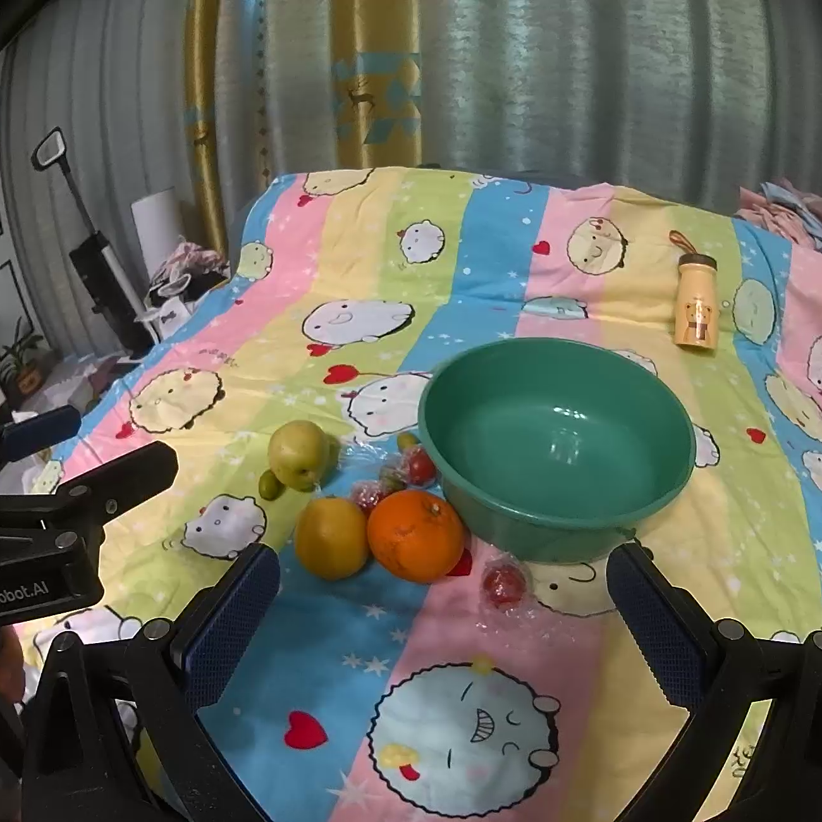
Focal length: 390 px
If you convert top-origin pixel y to y-up coordinates using y' = height - y, which has the larger y', the orange seen at x=413, y=532 or the cream bear bottle seen at x=698, y=269? Answer: The cream bear bottle.
Left or right: which direction should I push the cream bear bottle seen at x=698, y=269 to close its gap with the photo's centre line? Answer: Left.
Sorting objects by depth in ascending order, with depth measured from the camera, which comes first, the orange seen at x=413, y=532 or the cream bear bottle seen at x=698, y=269? Answer: The orange.
Suppose the robot spins its wrist half a turn around the camera's viewing axis. Would the yellow citrus fruit seen at x=329, y=540 then appear left or right of the cream bear bottle seen at x=698, y=269? Answer: Right.
Sorting items by how far they are from the camera, farthest first, does the yellow citrus fruit seen at x=329, y=540 come after the cream bear bottle seen at x=698, y=269? Answer: Yes.
